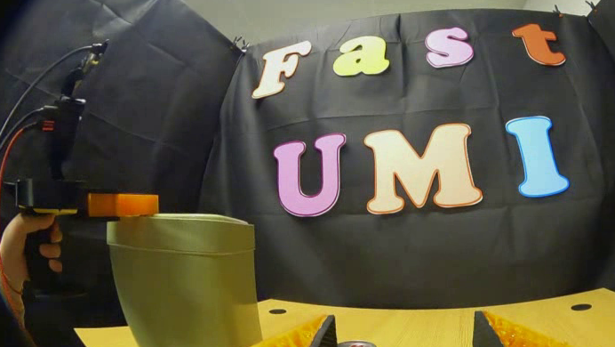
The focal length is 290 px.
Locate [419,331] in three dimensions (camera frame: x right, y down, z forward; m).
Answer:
(0.242, 0.417, 0.551)

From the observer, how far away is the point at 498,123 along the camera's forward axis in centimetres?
78.3

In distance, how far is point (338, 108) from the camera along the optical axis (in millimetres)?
1092

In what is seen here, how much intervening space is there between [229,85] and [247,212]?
28.11 inches

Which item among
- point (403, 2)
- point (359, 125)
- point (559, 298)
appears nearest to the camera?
point (559, 298)

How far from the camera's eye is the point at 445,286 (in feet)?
2.37

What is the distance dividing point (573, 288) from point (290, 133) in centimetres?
118.4

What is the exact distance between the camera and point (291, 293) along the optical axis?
38.51 inches

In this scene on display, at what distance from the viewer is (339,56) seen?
119.9cm

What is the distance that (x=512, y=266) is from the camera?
638 millimetres

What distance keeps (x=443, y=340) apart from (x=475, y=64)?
1031mm

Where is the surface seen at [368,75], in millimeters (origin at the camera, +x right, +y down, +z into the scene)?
(216, -448, 1088)

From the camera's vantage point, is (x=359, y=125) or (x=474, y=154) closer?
(x=474, y=154)

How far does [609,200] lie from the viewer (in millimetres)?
522

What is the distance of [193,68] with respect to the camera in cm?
121.3

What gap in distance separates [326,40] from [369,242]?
41.45 inches

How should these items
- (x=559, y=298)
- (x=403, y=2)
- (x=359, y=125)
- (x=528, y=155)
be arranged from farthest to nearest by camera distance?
(x=403, y=2) → (x=359, y=125) → (x=528, y=155) → (x=559, y=298)

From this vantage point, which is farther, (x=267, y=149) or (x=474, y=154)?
(x=267, y=149)

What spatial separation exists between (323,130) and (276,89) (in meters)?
0.37

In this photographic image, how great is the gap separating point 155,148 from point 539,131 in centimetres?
138.5

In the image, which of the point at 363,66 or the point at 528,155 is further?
the point at 363,66

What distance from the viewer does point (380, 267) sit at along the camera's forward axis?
839 millimetres

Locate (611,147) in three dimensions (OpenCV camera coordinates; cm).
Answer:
(94.1, -15.1, 55.3)
